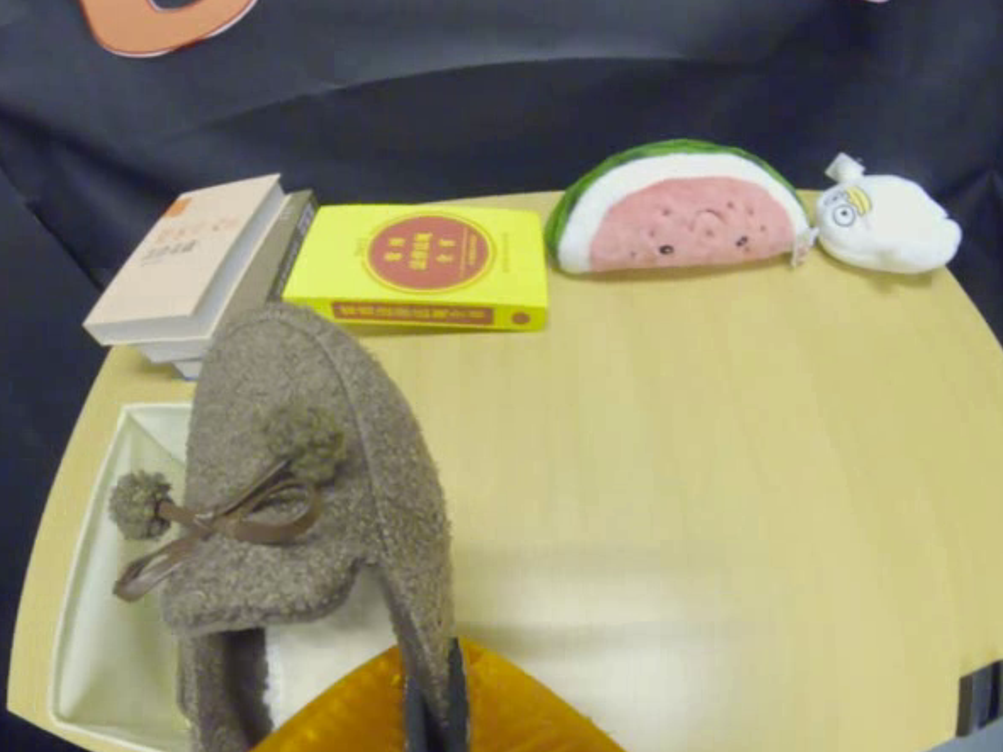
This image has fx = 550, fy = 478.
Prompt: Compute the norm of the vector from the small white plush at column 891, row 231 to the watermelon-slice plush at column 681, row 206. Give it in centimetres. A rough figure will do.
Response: 28 centimetres

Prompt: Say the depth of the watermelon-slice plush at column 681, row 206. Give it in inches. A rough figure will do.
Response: 20 inches

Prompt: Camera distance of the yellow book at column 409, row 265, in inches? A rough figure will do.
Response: 22 inches

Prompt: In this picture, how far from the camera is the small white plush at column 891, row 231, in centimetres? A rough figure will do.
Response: 46 centimetres

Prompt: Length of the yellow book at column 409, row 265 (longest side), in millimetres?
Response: 265 millimetres

